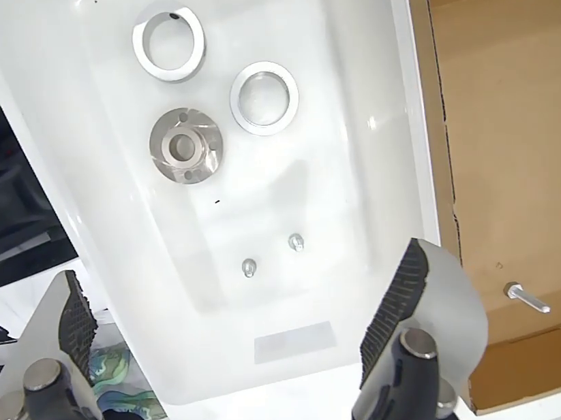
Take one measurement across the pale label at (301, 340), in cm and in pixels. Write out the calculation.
True size ≈ 6.0 cm
Edge pixels: (254, 352), (333, 333)
Apparent size = √((333 − 254)² + (352 − 333)²) = 81 px
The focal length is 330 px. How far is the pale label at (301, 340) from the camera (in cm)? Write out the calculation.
Depth = focal length × true size / apparent size = 330 × 6.0 / 81 = 24.4 cm
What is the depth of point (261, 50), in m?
0.230
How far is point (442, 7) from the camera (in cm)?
21.4
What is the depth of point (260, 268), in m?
0.293
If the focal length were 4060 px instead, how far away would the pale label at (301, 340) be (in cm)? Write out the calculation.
Depth = focal length × true size / apparent size = 4060 × 6.0 / 81 = 300.7 cm
